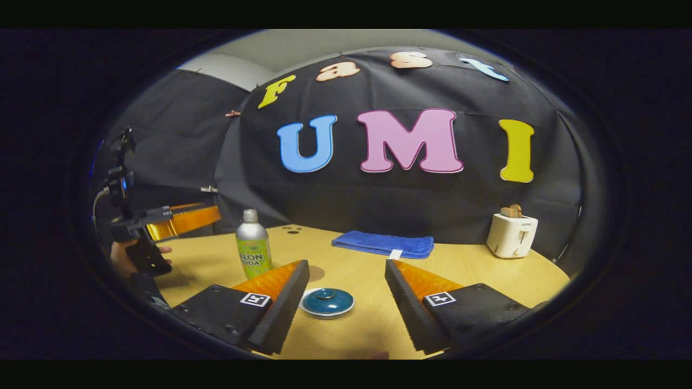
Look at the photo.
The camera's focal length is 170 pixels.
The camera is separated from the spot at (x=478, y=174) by 38.9 centimetres.
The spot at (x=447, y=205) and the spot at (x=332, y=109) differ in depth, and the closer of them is the spot at (x=447, y=205).
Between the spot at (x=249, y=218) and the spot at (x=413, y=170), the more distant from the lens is the spot at (x=413, y=170).
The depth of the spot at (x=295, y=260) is 48.5 centimetres.
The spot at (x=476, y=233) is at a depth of 44.2 centimetres.
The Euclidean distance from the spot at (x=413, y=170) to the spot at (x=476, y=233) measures 35.8 centimetres.
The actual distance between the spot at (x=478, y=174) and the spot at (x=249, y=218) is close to 64.9 centimetres.
